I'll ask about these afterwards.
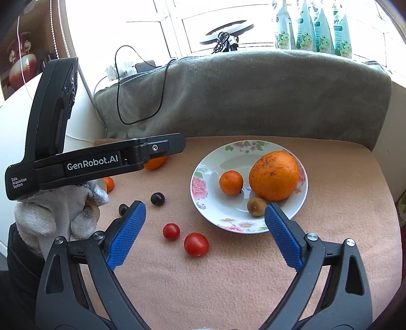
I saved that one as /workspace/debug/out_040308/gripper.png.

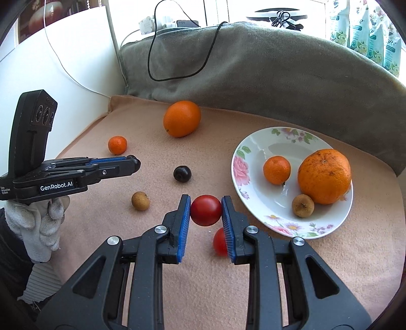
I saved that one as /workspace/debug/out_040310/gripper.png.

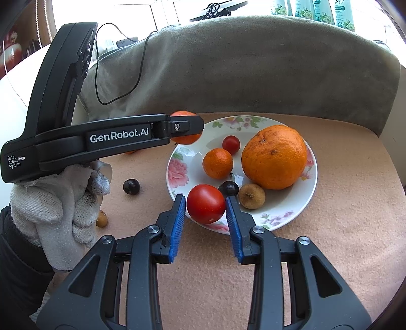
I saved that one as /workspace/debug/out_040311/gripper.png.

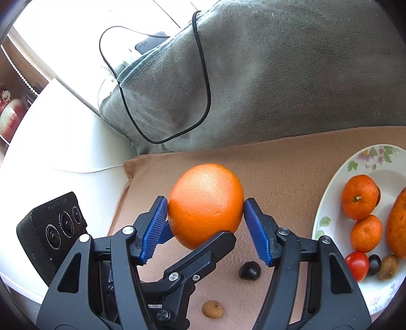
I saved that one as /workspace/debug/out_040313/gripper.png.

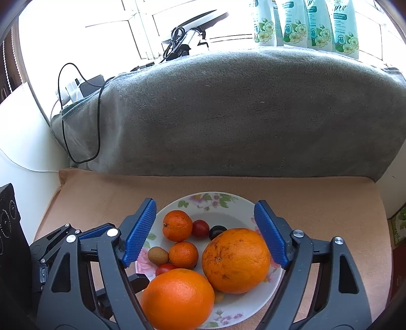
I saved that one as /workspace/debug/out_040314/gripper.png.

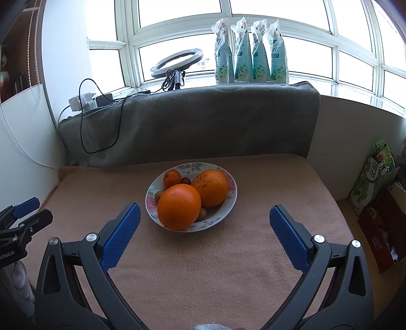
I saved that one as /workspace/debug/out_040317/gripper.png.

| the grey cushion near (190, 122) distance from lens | 34.4 centimeters |
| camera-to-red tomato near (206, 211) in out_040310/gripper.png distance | 10.8 centimeters |
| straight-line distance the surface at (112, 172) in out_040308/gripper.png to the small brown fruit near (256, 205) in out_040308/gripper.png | 17.0 centimeters |
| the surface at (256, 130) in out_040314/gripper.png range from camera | 16.5 centimeters |
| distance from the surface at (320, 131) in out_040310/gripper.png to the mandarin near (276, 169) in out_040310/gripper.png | 16.2 centimeters |
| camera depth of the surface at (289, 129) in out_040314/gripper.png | 15.4 centimeters |
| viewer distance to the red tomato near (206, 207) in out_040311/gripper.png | 10.8 centimeters |
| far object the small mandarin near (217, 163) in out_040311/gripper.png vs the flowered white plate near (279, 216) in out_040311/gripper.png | the small mandarin |
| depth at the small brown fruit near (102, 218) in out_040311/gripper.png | 17.1 centimeters |
